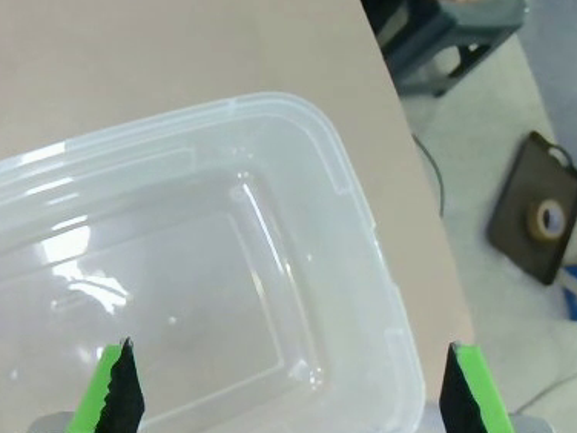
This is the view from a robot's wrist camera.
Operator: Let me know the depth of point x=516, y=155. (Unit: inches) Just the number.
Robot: 60.6
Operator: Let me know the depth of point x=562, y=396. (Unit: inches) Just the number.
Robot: 59.3
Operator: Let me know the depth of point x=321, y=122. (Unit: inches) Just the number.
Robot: 11.3
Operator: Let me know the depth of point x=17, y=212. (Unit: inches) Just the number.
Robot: 12.1
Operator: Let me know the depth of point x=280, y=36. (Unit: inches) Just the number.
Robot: 15.7
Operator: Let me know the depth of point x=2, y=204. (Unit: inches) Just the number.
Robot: 10.9
